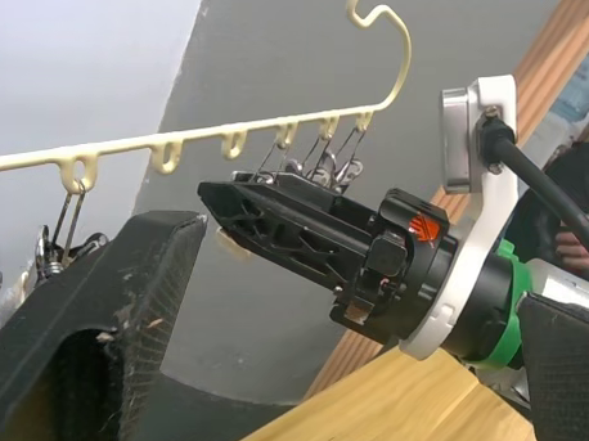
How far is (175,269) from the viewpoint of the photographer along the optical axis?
0.079 meters

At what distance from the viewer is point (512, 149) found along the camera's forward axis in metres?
0.153

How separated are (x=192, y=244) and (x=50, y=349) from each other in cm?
3.6

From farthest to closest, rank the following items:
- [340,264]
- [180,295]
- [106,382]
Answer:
[340,264]
[180,295]
[106,382]

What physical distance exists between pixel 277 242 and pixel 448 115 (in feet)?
0.245

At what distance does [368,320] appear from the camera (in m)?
0.187

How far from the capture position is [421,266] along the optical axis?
0.178 m

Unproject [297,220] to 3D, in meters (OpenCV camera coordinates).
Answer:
(0.001, 0.000, 0.179)

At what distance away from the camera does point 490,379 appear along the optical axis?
20.1 centimetres

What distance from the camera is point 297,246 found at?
7.07 inches

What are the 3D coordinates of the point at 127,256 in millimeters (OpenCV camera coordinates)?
(-24, 5, 74)

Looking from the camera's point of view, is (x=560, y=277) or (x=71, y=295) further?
(x=560, y=277)

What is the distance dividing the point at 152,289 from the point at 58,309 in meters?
0.011

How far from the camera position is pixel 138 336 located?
65 mm

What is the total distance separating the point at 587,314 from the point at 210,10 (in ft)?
2.930

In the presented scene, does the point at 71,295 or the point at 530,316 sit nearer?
the point at 71,295

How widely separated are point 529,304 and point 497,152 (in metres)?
0.069

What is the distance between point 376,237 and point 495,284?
0.050 metres

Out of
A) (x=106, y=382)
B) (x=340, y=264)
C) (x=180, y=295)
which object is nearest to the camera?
(x=106, y=382)

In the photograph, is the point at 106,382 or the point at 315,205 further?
the point at 315,205

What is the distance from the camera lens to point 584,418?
0.075 meters

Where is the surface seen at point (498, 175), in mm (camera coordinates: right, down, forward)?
(69, -15, 168)

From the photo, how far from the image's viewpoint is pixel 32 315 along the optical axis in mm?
65
